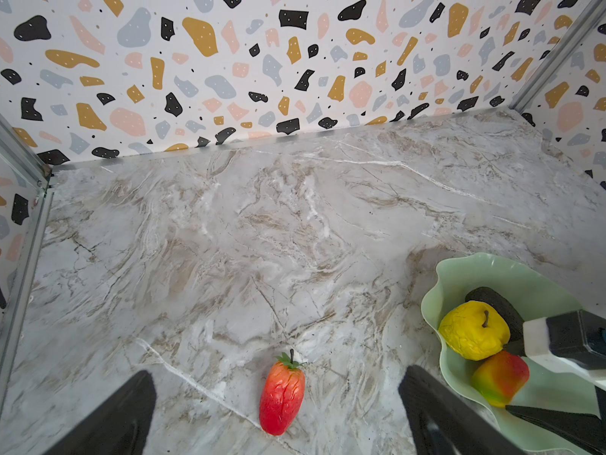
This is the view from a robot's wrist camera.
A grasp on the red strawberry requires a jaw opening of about 4.5 centimeters.
